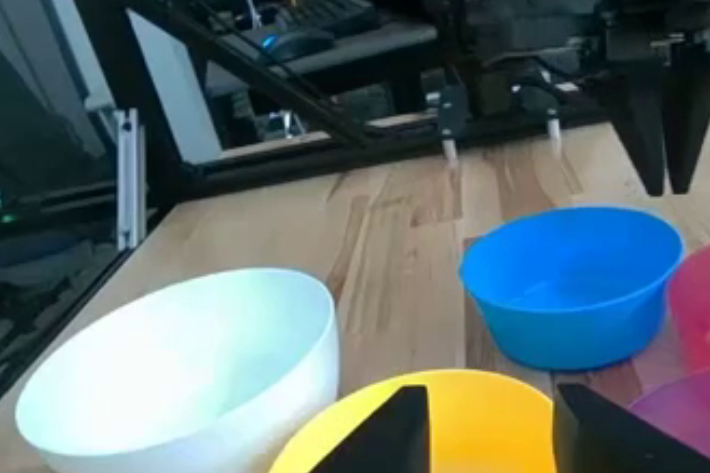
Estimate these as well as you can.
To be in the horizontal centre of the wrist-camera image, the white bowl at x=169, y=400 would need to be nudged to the right.
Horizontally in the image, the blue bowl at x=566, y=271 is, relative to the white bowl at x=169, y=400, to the right.
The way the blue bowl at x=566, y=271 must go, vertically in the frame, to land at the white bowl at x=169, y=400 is down.
